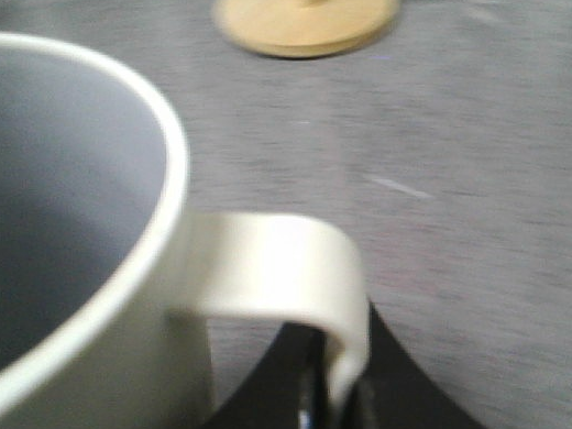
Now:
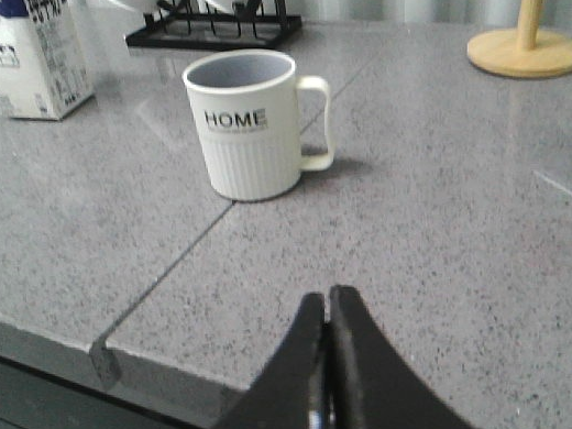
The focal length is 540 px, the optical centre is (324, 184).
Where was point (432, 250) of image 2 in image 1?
out of view
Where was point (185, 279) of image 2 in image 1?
out of view
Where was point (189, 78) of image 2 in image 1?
out of view
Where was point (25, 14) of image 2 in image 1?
out of view
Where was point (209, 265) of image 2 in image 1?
out of view
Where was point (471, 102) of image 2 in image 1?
[236, 122]
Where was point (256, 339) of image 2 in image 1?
out of view
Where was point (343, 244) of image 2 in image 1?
out of view
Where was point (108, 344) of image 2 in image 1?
out of view
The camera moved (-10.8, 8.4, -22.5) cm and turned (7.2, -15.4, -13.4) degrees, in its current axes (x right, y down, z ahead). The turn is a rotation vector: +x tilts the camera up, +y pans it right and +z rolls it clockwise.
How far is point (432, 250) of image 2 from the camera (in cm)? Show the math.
In image 1: out of view, so can't triangulate
Depth ≈ 36.1 cm
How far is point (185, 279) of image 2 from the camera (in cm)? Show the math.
In image 1: out of view, so can't triangulate
Depth ≈ 35.4 cm
